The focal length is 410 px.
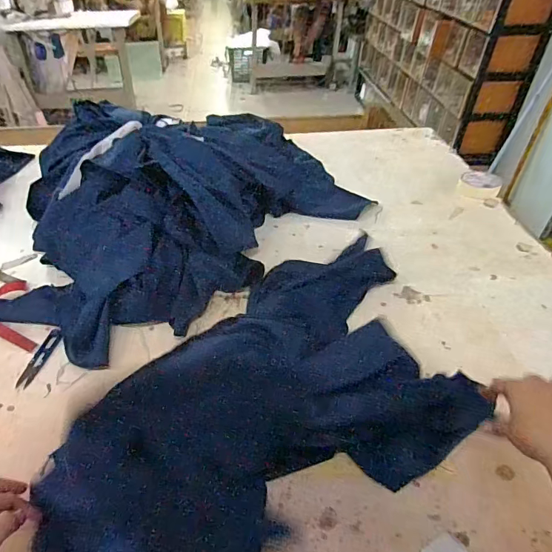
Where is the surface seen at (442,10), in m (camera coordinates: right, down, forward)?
(0.820, -1.325, 2.385)

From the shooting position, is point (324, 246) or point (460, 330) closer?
point (460, 330)

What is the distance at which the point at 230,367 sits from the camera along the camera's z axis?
50.0 cm

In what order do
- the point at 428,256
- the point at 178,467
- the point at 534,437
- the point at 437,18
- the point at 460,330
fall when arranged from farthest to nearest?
the point at 437,18, the point at 428,256, the point at 460,330, the point at 178,467, the point at 534,437

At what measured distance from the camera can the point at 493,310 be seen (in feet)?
2.208

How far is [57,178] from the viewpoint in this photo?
32.25 inches

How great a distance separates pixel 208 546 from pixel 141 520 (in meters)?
0.073

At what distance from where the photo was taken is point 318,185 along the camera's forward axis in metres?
0.948

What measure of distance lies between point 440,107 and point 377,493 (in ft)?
7.652

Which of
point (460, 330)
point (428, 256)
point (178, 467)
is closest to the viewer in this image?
point (178, 467)

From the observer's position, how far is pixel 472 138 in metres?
2.336

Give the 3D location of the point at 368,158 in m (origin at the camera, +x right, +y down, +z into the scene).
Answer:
(0.224, -0.289, 1.122)

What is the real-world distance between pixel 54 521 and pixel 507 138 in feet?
7.747

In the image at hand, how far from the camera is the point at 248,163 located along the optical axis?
0.891 m

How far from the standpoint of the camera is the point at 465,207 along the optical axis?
0.919 m

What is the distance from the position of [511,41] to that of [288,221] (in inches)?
68.49

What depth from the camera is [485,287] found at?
714 mm

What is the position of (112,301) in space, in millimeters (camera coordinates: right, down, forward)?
(-256, 42, 616)

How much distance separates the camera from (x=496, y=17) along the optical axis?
1.984 metres

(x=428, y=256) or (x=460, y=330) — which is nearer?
(x=460, y=330)

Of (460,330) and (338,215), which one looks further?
(338,215)

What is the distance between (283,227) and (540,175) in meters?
1.565

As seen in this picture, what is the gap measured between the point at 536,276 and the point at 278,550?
0.618 meters
